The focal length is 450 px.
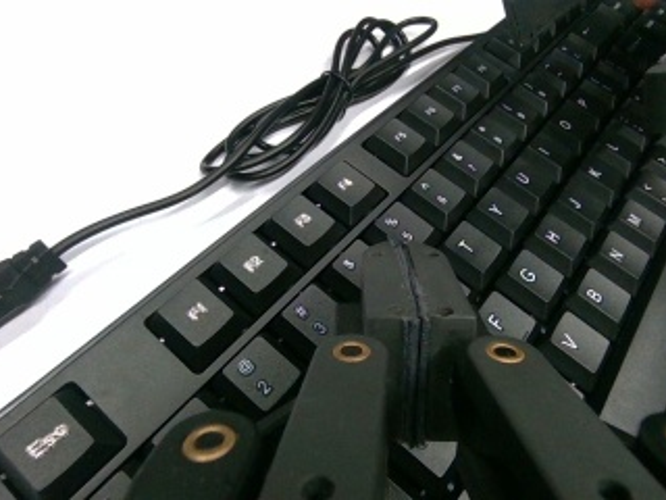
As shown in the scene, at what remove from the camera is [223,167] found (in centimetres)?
14.9

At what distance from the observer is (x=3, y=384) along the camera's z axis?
11.9 cm

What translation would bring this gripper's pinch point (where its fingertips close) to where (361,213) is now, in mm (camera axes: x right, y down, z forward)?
(-8, -18, 23)

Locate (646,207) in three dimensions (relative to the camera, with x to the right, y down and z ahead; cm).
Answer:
(10.8, -1.5, 14.9)

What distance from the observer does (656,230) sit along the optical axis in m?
0.144

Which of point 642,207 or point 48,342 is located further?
point 642,207

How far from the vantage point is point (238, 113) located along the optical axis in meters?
0.181

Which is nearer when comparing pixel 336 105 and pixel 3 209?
pixel 3 209

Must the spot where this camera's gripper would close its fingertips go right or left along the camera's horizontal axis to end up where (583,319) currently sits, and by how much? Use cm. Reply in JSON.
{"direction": "right", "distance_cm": 5.4}

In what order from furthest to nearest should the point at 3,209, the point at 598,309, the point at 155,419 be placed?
the point at 3,209 → the point at 598,309 → the point at 155,419

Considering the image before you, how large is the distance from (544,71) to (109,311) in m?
0.184

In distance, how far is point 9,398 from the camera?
0.117m

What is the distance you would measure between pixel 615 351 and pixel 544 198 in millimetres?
52

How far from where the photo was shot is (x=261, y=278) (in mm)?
117

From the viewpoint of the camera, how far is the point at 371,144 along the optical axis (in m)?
0.151

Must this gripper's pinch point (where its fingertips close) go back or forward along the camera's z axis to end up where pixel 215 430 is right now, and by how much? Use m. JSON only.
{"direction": "back", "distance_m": 0.056}

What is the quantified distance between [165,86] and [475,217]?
5.25 inches

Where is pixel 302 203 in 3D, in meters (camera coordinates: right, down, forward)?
(-0.008, -0.014, 0.132)

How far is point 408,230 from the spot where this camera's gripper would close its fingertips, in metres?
0.023

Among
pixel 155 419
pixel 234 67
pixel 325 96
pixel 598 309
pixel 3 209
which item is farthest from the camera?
pixel 234 67

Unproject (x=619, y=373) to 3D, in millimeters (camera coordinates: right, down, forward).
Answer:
(77, 33, 116)

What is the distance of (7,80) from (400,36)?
0.164 m

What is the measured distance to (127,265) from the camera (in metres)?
0.140

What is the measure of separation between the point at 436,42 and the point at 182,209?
141 mm

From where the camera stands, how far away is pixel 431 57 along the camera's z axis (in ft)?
0.696

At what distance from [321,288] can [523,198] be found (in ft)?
0.248
